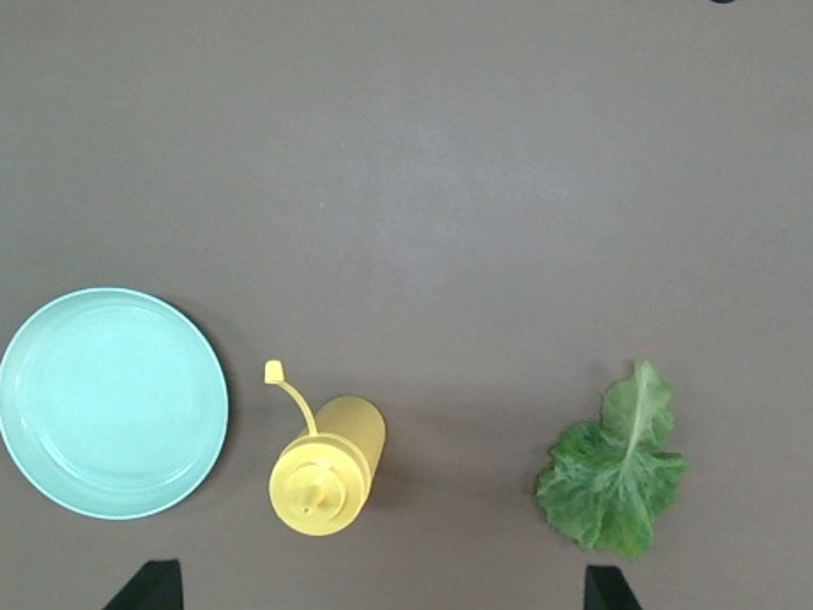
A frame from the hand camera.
Q: Say someone nudges the lettuce straight away from the middle of the picture. Would it slide left or right?
A: Right
Q: Should a gripper that must stay clear of the lettuce avoid moving right from the yellow squeeze bottle at (322, 472), as seen by the camera?
A: Yes
